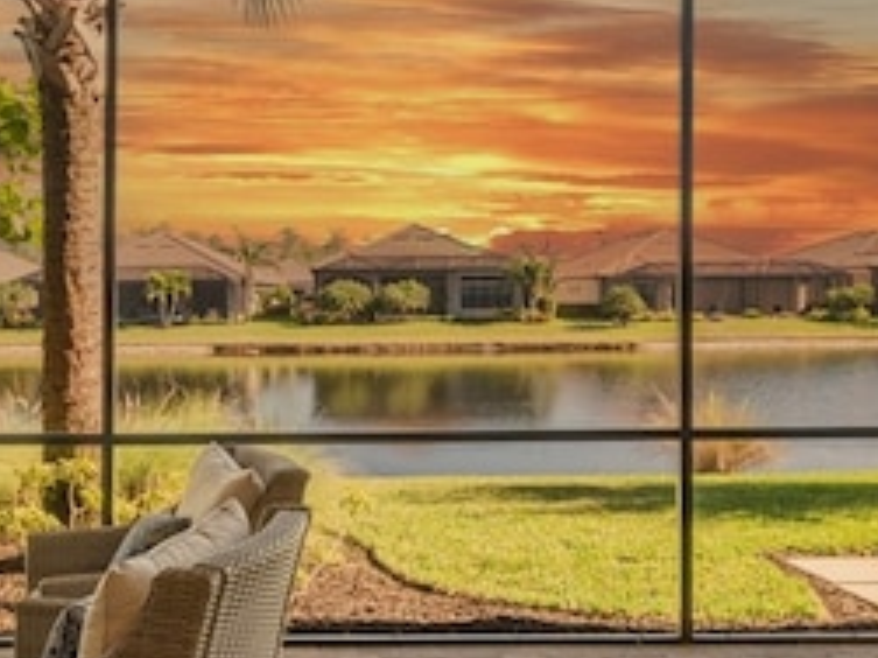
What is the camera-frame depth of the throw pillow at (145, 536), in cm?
319.5
